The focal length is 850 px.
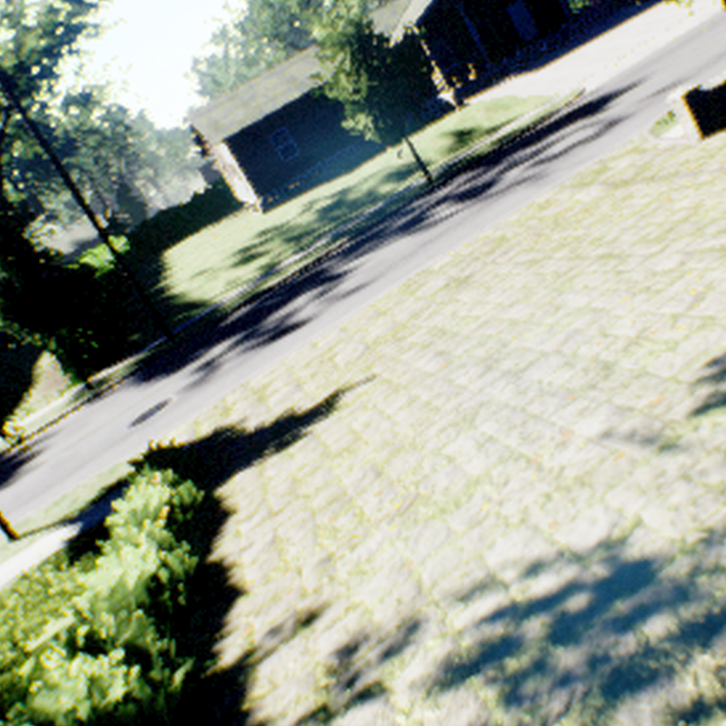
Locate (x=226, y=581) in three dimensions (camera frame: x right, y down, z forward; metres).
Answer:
(-1.16, 1.86, 7.79)

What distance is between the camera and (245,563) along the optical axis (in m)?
7.95

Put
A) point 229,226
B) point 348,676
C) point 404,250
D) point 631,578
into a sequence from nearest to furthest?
point 631,578 < point 348,676 < point 404,250 < point 229,226

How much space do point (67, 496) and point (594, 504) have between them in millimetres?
12739

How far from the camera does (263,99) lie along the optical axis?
4329 cm

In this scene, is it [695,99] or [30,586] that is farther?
[695,99]

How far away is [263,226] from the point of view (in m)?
37.0

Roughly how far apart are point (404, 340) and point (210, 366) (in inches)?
311

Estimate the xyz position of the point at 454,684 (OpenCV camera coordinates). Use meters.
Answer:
(0.47, 1.55, 4.36)

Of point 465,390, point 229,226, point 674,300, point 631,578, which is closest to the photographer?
point 631,578

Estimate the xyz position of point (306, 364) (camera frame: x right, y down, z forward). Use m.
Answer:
(-0.96, -0.05, 15.17)

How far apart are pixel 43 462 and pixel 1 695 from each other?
43.9ft

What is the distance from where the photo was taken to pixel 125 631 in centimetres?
624

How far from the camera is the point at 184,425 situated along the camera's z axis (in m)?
16.2

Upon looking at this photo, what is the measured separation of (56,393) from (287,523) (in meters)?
23.7

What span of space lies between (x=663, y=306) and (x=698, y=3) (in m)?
30.0

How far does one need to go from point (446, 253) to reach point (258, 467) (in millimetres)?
7690

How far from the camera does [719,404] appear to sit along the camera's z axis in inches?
207

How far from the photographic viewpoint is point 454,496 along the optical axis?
646 cm

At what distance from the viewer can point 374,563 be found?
20.5 ft

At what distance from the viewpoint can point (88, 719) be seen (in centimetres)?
488

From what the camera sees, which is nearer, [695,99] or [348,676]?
[348,676]

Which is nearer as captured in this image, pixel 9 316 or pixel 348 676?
pixel 348 676
